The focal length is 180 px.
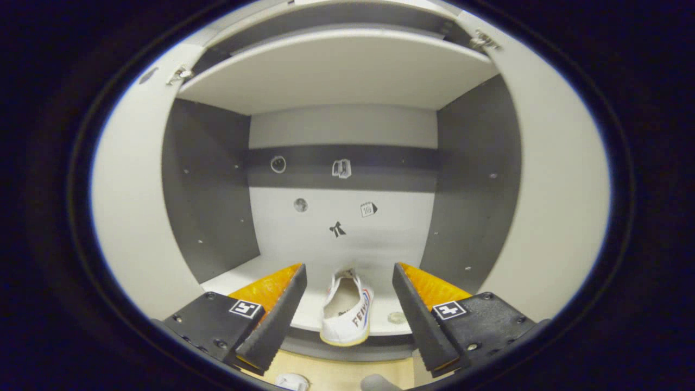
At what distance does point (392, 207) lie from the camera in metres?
0.40

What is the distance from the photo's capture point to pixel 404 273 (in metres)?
0.12

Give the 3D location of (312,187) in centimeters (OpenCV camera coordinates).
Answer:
(-8.8, -3.4, 41.2)

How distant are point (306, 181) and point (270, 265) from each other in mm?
283

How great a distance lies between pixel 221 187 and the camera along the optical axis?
31.4 cm

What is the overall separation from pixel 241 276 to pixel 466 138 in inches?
22.15

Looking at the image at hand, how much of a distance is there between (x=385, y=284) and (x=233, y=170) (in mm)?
481

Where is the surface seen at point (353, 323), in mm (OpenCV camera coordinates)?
(6, 176, 165)

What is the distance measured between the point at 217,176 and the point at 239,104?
0.624ft

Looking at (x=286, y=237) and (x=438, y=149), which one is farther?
(x=286, y=237)

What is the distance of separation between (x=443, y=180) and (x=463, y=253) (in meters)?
0.19

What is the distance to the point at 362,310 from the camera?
192mm

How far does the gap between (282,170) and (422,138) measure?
1.155 ft

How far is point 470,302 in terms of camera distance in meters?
0.06

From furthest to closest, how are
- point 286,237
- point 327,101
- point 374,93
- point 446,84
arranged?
point 286,237 → point 327,101 → point 374,93 → point 446,84

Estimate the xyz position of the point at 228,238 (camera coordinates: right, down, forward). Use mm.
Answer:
(-291, 106, 338)

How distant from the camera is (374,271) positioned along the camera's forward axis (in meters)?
0.43

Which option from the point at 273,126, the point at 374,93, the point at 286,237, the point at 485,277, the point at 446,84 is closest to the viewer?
the point at 485,277

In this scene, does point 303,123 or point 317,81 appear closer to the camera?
point 317,81

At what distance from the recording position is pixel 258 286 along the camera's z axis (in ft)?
0.31

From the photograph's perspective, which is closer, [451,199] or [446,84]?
[446,84]

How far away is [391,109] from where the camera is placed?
349mm

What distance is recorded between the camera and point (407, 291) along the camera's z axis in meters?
0.10
